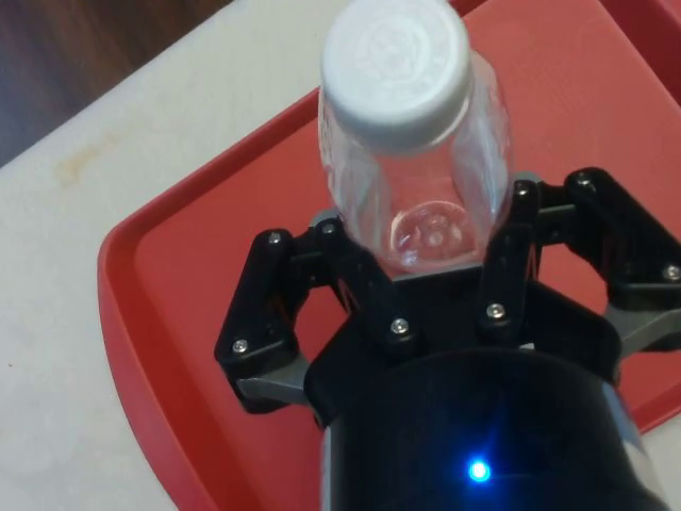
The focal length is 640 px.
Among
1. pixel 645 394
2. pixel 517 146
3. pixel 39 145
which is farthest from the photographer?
pixel 39 145

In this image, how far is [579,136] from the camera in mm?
368

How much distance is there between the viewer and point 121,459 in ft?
1.338

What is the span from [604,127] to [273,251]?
25.4 cm

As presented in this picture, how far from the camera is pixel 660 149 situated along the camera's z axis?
1.178 feet

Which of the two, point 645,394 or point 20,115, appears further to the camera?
point 20,115

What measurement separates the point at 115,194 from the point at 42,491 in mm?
196

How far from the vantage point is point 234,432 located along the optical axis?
39.2 centimetres

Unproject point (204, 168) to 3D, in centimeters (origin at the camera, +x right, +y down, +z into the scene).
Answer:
(-8.5, -6.1, 39.9)

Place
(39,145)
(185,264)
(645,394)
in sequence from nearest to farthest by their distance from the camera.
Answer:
(645,394) < (185,264) < (39,145)

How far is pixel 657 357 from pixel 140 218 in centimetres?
31.0

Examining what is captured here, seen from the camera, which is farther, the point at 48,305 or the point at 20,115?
the point at 20,115

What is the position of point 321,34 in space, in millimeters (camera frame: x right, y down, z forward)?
(-13, -145, 405)

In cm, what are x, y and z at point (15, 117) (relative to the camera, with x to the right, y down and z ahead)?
(-23.9, -10.9, 47.6)

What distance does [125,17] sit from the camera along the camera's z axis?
465mm

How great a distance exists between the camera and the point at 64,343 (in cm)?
42.2

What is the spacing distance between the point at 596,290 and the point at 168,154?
272 mm

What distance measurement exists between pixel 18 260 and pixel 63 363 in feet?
0.251

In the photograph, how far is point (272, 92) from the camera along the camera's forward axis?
1.338 ft

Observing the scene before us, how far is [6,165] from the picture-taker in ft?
1.455

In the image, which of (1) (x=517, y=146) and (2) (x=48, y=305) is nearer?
(1) (x=517, y=146)

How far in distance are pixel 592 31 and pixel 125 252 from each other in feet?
1.011

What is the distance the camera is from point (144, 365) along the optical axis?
0.381 metres
